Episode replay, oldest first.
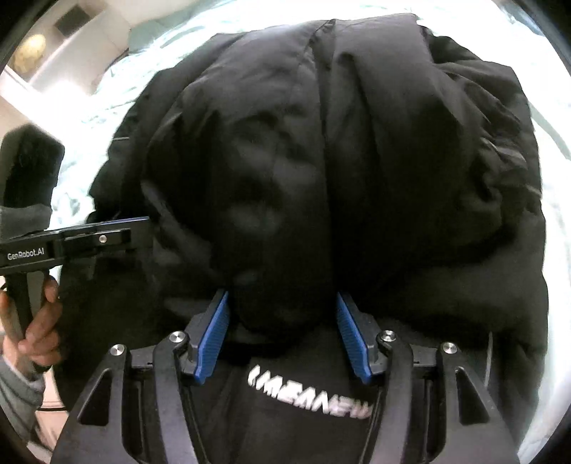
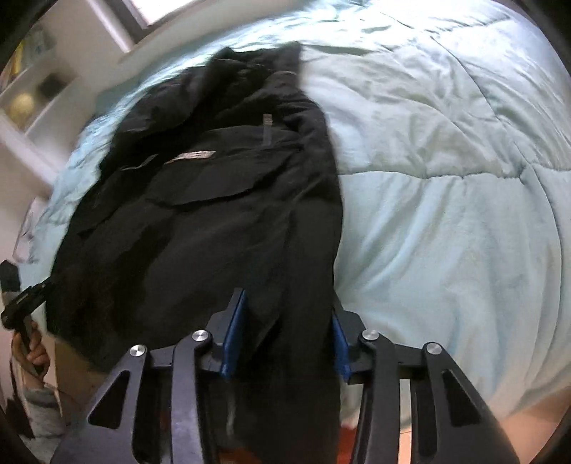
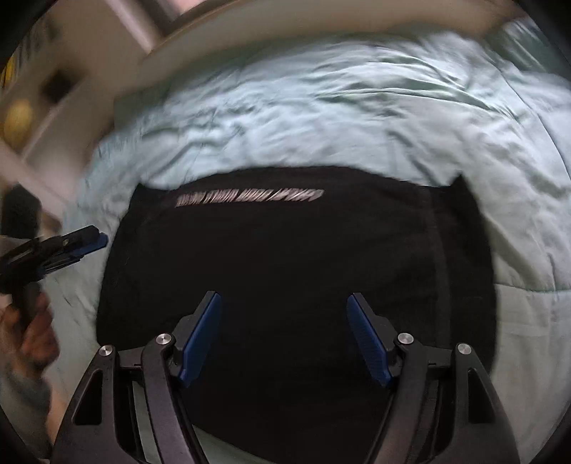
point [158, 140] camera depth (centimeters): 44.5
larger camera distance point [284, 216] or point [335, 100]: point [335, 100]
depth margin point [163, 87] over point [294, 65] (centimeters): 20.2
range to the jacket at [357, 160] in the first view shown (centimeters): 8.8
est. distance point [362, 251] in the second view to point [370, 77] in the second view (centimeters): 27.6
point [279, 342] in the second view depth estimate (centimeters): 10.8
